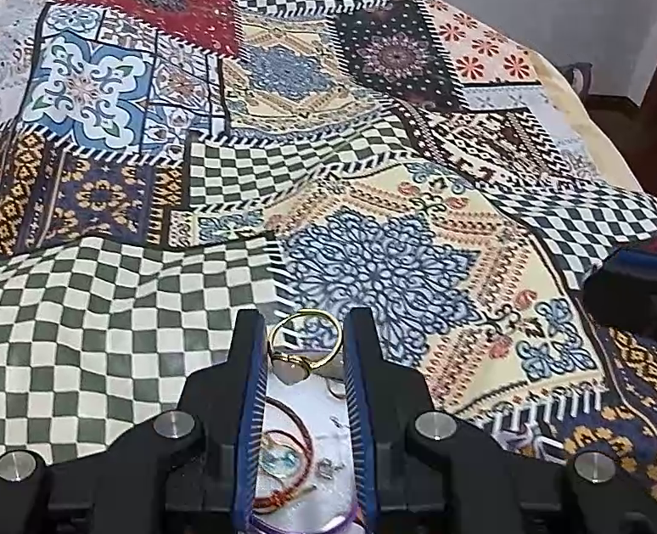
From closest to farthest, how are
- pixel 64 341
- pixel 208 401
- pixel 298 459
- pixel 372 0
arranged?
pixel 208 401 → pixel 298 459 → pixel 64 341 → pixel 372 0

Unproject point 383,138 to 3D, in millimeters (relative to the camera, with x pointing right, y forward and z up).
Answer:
(49, 447, 112)

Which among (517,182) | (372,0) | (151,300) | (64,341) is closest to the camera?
(64,341)

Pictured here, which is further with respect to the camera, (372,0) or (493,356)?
(372,0)

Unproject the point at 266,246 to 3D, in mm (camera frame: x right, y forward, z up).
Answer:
(-42, 354, 14)

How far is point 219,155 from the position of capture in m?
0.47

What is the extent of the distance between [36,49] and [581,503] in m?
0.55

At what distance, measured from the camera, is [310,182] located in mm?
404

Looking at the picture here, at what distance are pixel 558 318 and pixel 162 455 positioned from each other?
0.27 meters

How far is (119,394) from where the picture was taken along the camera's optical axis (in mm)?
255

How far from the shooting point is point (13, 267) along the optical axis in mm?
310

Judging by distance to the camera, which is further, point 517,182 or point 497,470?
point 517,182

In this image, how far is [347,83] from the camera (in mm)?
609

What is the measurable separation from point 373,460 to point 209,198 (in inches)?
14.56

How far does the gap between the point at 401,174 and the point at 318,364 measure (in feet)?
0.66

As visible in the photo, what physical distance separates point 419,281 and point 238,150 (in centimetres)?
24.3

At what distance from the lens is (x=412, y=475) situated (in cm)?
7.8

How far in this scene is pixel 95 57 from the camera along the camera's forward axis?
454 mm

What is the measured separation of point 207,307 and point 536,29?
1759 mm

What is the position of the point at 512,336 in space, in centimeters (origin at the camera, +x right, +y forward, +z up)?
(10.3, 28.1, -4.1)

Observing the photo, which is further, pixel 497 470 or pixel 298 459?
pixel 298 459

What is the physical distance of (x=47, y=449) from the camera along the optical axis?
0.22 metres

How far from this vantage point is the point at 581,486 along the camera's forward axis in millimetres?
68
